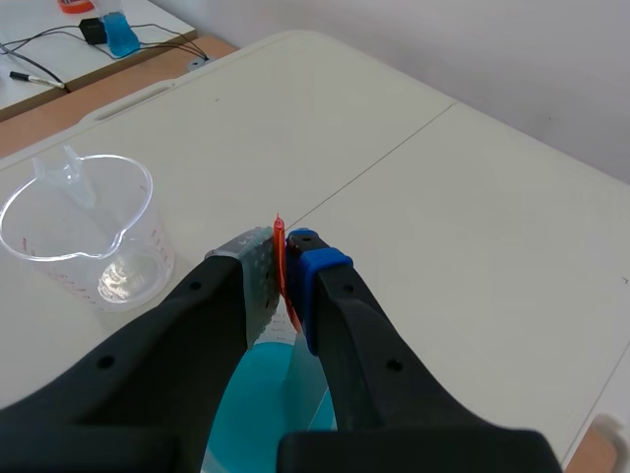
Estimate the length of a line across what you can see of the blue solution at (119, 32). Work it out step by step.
Physical size: about 5.9 cm
Edges: (107, 39), (130, 28)
Size in pixels = sqrt((130 - 107)^2 + (39 - 28)^2) = 25 px
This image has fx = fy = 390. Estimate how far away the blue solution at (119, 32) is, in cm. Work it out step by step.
Depth = focal length * physical size / size in pixels = 390 * 5.9 / 25 = 92.0 cm
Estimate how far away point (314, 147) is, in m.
0.41
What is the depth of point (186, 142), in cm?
41.3
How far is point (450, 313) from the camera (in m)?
0.30
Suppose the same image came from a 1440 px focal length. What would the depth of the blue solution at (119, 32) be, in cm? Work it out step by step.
Depth = focal length * physical size / size in pixels = 1440 * 5.9 / 25 = 339.8 cm
